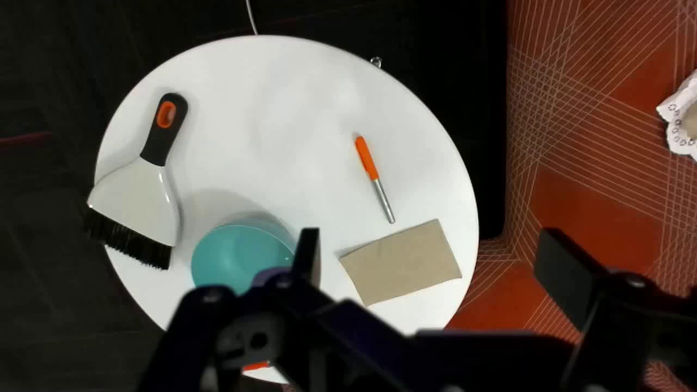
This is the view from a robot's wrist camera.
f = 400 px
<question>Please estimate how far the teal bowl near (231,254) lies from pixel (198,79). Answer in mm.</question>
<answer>272 millimetres</answer>
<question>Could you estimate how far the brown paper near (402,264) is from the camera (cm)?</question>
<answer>63.6 centimetres</answer>
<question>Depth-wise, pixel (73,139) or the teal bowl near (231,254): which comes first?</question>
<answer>the teal bowl near (231,254)</answer>
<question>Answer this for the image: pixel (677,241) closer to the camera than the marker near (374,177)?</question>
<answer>no</answer>
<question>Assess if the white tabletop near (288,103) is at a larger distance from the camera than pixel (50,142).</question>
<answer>no</answer>
